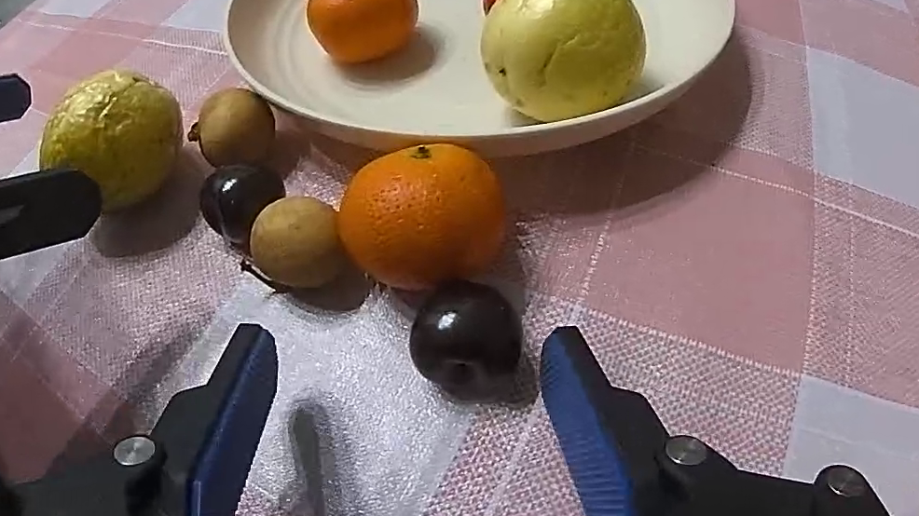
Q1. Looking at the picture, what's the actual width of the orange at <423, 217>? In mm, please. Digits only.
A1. 39

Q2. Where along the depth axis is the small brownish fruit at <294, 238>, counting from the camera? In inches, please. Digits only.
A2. 5.5

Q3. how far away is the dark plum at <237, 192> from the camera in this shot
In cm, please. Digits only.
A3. 15.3

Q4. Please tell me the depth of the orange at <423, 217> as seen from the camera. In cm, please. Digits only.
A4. 12.4

